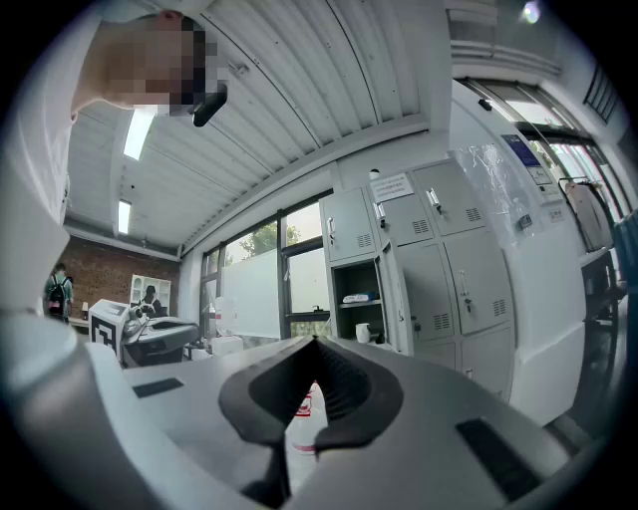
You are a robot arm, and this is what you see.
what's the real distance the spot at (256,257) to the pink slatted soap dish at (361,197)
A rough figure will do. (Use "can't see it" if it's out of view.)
can't see it
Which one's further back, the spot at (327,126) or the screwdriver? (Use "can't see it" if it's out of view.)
can't see it
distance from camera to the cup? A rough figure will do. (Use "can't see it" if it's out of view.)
0.7 m
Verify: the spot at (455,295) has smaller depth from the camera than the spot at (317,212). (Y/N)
Y
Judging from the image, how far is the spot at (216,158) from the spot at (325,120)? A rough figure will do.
1.4 m
